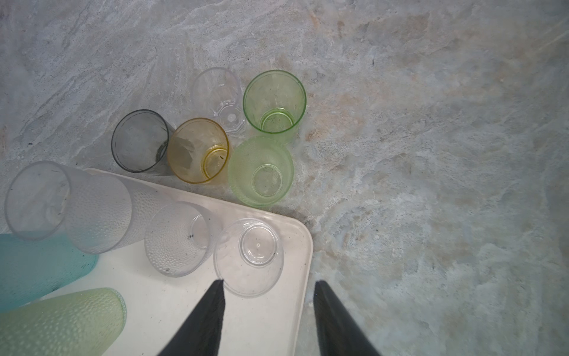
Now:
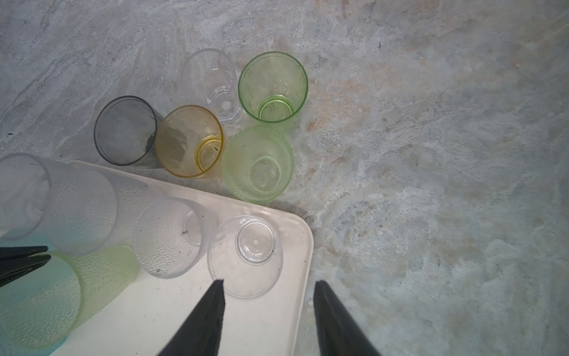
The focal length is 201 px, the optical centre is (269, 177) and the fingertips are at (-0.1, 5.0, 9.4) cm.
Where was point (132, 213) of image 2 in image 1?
[145, 215]
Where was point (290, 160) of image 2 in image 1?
[290, 168]
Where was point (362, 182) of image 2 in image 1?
[359, 188]
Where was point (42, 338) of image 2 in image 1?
[57, 339]
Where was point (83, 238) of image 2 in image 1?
[98, 239]
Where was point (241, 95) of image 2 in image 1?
[245, 108]
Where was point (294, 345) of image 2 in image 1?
[294, 346]
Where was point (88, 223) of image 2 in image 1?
[102, 226]
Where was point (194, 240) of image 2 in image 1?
[200, 244]
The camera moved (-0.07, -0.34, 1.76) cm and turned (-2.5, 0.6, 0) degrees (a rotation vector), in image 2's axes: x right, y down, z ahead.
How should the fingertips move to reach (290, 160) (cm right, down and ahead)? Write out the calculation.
In image 1: (290, 168)
Lens distortion: small
Without the rotation = (290, 168) rotated by (2.5, -0.6, 0) degrees = (288, 159)
Shift in x = 288 − 290 = -2 px, too small to triangulate
Depth ≈ 19.9 cm
Right of the camera ≈ 2.0 cm
Down from the camera ≈ -1.5 cm
Offset = (right, down, depth) − fingertips = (2.0, -1.5, 19.9) − (-0.1, 5.0, 9.4) = (2.1, -6.5, 10.5) cm
Between the fingers? no
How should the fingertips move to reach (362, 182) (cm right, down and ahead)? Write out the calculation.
In image 1: (359, 188)
Lens distortion: small
Without the rotation = (359, 188) rotated by (2.5, -0.6, 0) degrees = (356, 179)
Shift in x = 356 − 362 = -6 px, too small to triangulate
Depth ≈ 26.7 cm
Right of the camera = (x − centre x) × depth ÷ focal length = (362 − 269) × 26.7 ÷ 201 = 12.4 cm
Down from the camera = (y − centre y) × depth ÷ focal length = (182 − 177) × 26.7 ÷ 201 = 0.7 cm
Offset = (right, down, depth) − fingertips = (12.4, 0.7, 26.7) − (-0.1, 5.0, 9.4) = (12.5, -4.3, 17.3) cm
Between the fingers? no
